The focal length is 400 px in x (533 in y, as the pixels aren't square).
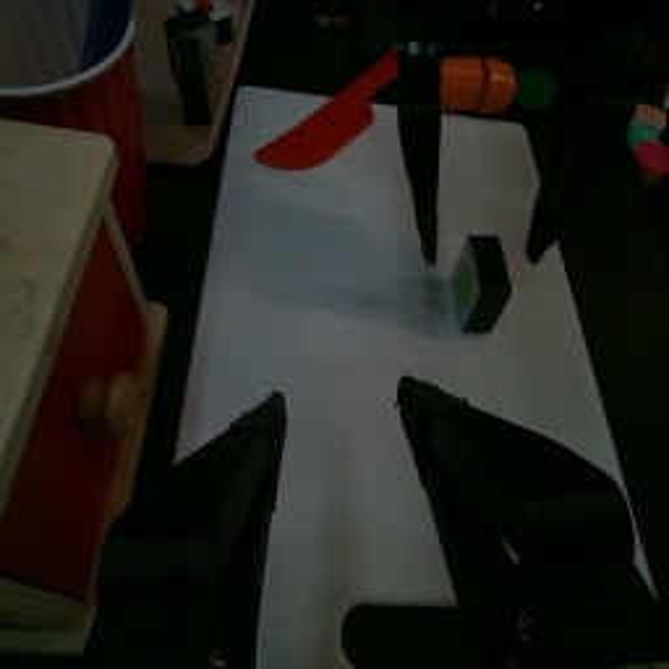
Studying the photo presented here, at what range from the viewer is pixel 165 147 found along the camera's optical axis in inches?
11.89

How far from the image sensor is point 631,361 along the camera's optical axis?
27.7cm

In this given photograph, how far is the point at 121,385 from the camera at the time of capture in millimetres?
177

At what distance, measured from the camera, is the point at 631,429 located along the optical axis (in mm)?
255

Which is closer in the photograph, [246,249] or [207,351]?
[207,351]

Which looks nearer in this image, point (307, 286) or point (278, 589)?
point (278, 589)

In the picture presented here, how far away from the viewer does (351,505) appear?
0.219m

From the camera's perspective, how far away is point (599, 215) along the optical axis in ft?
1.094

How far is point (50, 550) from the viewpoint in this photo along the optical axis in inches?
6.29

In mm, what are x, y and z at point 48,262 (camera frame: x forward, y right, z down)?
(140, -101, -19)

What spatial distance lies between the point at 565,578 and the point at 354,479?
6.29 inches

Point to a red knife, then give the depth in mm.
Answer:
(327, 131), 331 mm

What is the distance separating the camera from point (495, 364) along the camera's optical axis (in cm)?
26.3

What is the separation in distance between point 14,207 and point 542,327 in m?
0.294

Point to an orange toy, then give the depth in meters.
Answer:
(482, 79), 0.345 meters

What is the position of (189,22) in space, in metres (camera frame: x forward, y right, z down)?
(0.294, -0.108, -0.173)

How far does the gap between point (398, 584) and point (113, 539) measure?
16.7 cm

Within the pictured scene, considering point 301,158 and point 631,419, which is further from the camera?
point 301,158

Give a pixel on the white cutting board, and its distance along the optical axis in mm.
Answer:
(288,288), 270 mm

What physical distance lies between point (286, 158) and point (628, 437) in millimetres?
279
